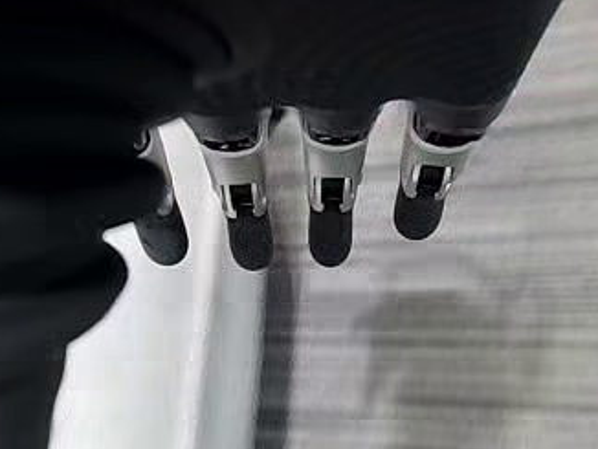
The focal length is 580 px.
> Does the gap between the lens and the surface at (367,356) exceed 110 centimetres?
no
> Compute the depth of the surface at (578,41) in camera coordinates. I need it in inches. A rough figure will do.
approx. 25 inches
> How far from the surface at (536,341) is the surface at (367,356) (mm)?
approx. 171 millimetres
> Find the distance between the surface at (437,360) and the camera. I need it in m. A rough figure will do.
approx. 0.58 metres
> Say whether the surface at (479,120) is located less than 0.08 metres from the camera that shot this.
no
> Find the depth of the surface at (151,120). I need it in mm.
approx. 64 millimetres
